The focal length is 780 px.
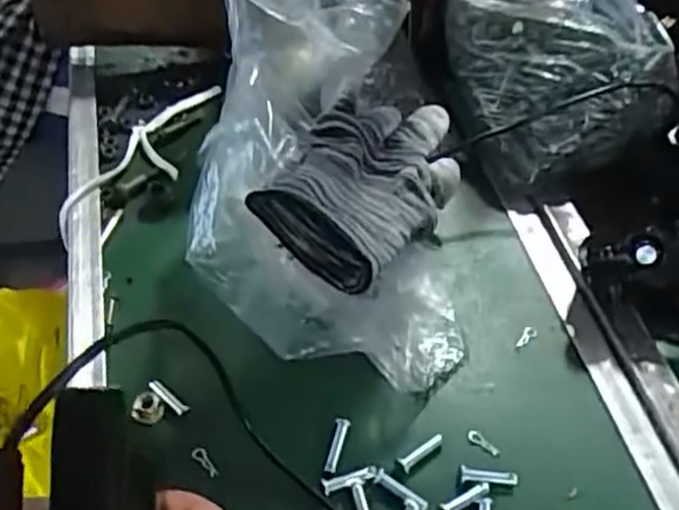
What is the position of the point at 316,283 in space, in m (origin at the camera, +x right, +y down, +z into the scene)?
(-0.012, 0.014, 0.401)

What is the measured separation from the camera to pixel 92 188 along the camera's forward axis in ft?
1.60

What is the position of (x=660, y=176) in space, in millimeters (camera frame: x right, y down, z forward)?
(208, -51, 509)

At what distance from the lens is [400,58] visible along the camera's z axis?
0.56 m

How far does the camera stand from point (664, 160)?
0.51m

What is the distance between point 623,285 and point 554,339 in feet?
0.15

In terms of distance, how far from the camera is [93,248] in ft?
1.46

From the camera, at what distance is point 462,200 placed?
48.4cm

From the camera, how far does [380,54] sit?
1.725ft

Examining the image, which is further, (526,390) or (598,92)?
(598,92)

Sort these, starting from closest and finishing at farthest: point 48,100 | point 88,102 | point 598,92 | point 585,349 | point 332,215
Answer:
point 332,215
point 585,349
point 598,92
point 88,102
point 48,100

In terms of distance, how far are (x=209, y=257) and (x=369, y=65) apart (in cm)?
19.5

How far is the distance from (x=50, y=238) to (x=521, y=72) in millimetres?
1076

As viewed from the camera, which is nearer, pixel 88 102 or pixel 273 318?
pixel 273 318

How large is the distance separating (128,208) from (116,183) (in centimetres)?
2.3

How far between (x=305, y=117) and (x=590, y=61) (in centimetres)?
18.2

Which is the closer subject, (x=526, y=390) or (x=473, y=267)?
(x=526, y=390)

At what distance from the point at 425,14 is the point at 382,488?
1.159 ft

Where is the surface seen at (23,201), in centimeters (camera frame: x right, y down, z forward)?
(-54.7, -9.2, 134.5)

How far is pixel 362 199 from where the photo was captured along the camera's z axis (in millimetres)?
398

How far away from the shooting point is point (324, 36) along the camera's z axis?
0.50 m

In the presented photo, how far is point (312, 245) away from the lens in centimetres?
38.3

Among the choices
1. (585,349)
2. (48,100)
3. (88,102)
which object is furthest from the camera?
(48,100)
